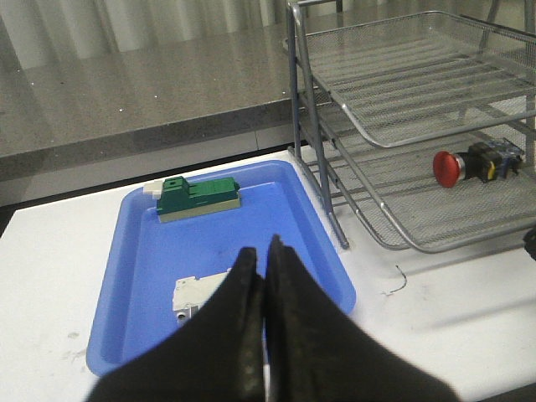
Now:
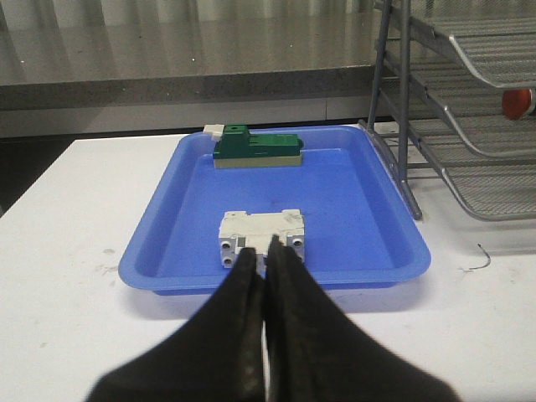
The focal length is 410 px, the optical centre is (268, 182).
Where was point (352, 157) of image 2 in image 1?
[285, 190]
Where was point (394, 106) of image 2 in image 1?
[313, 143]
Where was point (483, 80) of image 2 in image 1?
[372, 141]
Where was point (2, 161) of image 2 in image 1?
out of view
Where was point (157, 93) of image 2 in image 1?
[91, 153]
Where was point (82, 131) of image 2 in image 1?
[20, 201]
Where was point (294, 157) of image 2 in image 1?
[233, 200]
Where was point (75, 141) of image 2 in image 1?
[15, 212]
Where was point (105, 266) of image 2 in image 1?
[72, 352]
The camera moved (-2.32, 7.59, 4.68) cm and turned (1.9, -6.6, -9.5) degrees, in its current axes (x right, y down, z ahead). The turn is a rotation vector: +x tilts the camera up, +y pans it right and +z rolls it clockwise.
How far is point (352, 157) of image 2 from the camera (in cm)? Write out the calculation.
Same point in image 1: (285, 190)
Lens distortion: small
With the camera's turn undone = (285, 190) rotated by (-1.9, 6.6, 9.5) degrees = (330, 210)
Shift in y = 210 - 157 = 53 px
Pixels from centre = 210 - 182 = 28 px
Depth = (focal length * move down - pixels from centre * move ahead) / shift = (410 * 7.59 - 28 * 4.68) / 53 = (3111.9 - 131.04) / 53 = 2980.86 / 53 = 56.2 cm
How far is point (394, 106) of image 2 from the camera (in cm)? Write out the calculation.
Same point in image 1: (313, 143)
Lens distortion: small
With the camera's turn undone = (313, 143) rotated by (-1.9, 6.6, 9.5) degrees = (366, 168)
Shift in y = 168 - 106 = 62 px
Pixels from centre = 168 - 182 = -14 px
Depth = (focal length * move down - pixels from centre * move ahead) / shift = (410 * 7.59 - (-14) * 4.68) / 62 = (3111.9 - (-65.52)) / 62 = 3177.42 / 62 = 51.2 cm
